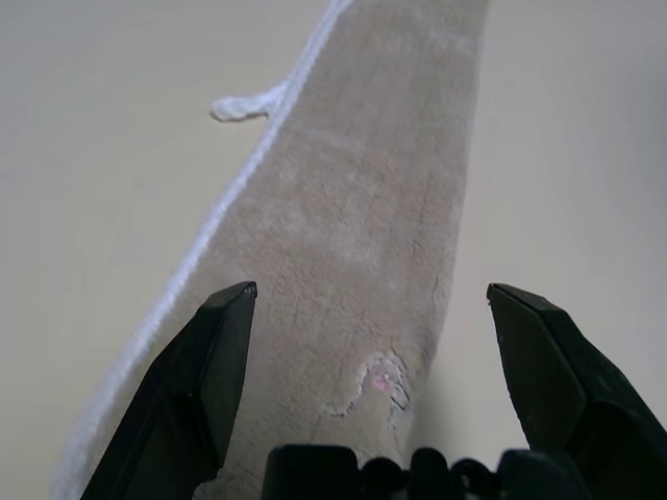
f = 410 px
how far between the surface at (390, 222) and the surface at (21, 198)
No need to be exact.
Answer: approximately 205 mm
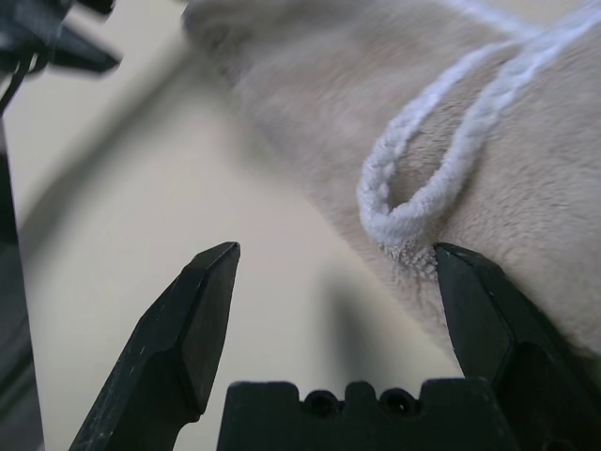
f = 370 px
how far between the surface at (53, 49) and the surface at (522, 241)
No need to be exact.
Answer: approximately 170 mm
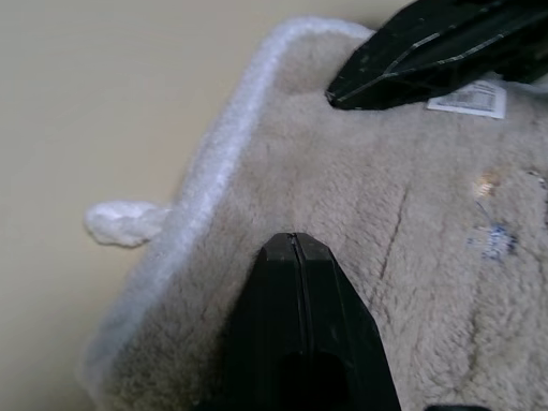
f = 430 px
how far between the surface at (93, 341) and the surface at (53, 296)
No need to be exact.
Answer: approximately 22 mm
